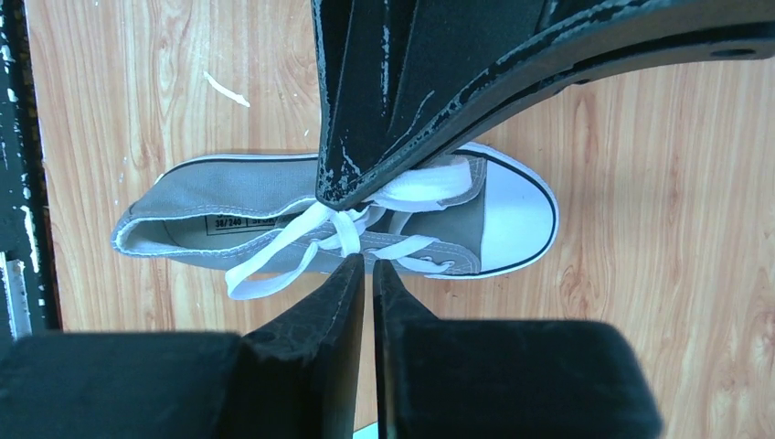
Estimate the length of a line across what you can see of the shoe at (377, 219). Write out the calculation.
Real size ≈ 24.4 cm
Edges: (113, 232), (557, 211)
Size in pixels = sqrt((557 - 113)^2 + (232 - 211)^2) = 444 px
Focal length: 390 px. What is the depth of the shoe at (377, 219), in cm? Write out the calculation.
Depth = focal length * real size / size in pixels = 390 * 24.4 / 444 = 21.4 cm
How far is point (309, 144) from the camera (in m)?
0.261
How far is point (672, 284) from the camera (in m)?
0.316
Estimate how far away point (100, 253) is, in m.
0.252
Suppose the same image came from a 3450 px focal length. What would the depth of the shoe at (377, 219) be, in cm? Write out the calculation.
Depth = focal length * real size / size in pixels = 3450 * 24.4 / 444 = 189.6 cm
